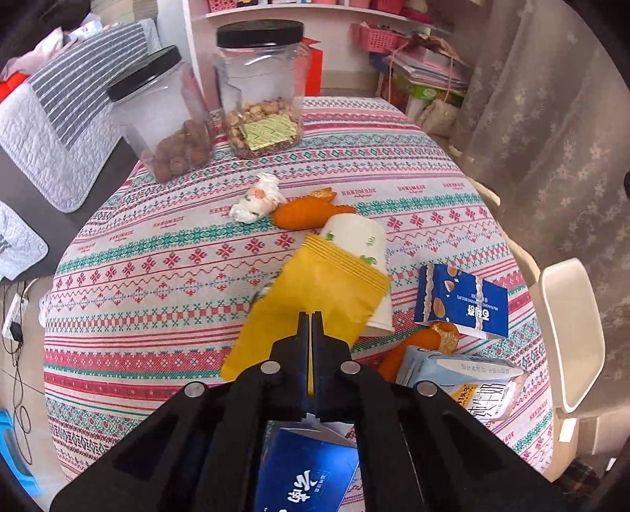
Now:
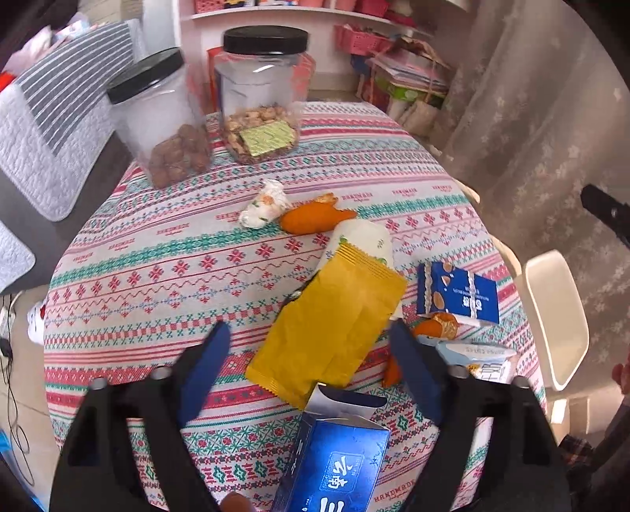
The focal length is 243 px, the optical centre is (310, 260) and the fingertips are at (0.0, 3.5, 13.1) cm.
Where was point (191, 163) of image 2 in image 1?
[192, 158]
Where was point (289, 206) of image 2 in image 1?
[282, 200]
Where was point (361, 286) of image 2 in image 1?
[332, 285]
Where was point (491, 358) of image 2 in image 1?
[493, 378]
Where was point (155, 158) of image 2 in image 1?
[159, 153]
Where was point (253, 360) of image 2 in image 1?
[228, 357]
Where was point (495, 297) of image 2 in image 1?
[505, 307]
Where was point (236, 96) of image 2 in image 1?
[232, 90]
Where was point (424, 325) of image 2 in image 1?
[420, 335]
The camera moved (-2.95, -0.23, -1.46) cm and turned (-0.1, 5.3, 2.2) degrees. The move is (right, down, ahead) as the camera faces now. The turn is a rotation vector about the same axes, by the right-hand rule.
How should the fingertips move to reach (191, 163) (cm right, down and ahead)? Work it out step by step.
Match in image 1: (192, 158)
Lens distortion: too large to triangulate
Estimated depth ≈ 25.4 cm
Right of the camera ≈ -14.5 cm
Down from the camera ≈ -11.8 cm
Offset = (right, down, depth) - fingertips = (-14.5, -11.8, 25.4) - (0.0, 3.5, 13.1) = (-14.5, -15.3, 12.3) cm
Between the fingers? no
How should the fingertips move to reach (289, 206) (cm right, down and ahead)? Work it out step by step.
Match in image 1: (282, 200)
Lens distortion: small
Without the rotation = (282, 200) rotated by (0.1, -5.3, -2.2) degrees = (257, 200)
Disparity in x = 257 - 289 = -32 px
Pixels from centre = 257 - 310 = -53 px
Depth = (focal length * move right - pixels from centre * move ahead) / disparity = (243 * (-2.95) - (-53) * (-1.46)) / (-32) = (-716.85 - 77.38) / (-32) = -794.23 / (-32) = 24.8 cm
Right of the camera ≈ -2.2 cm
Down from the camera ≈ -5.7 cm
Offset = (right, down, depth) - fingertips = (-2.2, -5.7, 24.8) - (0.0, 3.5, 13.1) = (-2.2, -9.2, 11.7) cm
Between the fingers? no
